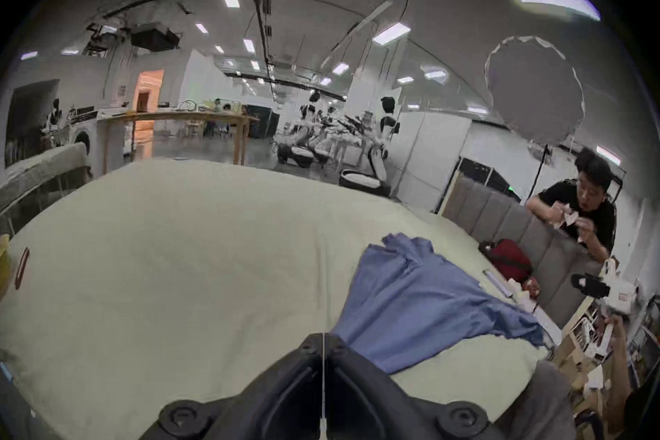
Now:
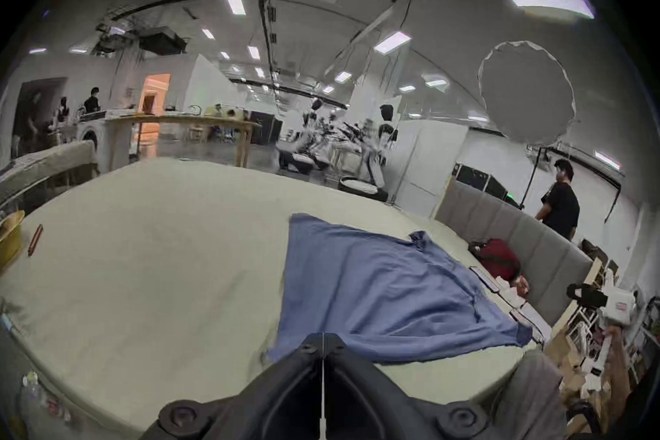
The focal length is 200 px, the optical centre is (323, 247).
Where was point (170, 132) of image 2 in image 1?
[165, 129]
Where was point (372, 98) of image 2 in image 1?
[371, 89]
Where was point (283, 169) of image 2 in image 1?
[282, 163]
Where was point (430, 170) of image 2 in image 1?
[433, 163]
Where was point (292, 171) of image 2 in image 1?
[291, 165]
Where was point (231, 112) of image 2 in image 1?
[227, 106]
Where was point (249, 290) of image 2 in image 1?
[267, 331]
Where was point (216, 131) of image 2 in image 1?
[212, 126]
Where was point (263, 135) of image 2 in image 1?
[260, 129]
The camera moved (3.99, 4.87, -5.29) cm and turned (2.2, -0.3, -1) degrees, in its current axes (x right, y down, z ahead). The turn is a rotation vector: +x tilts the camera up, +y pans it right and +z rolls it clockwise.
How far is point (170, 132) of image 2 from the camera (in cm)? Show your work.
In image 1: (165, 129)
Lens distortion: too large to triangulate
Depth by eye ≈ 449.5 cm
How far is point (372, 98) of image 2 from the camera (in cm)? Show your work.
In image 1: (371, 89)
Lens distortion: too large to triangulate
Depth by eye ≈ 475.4 cm
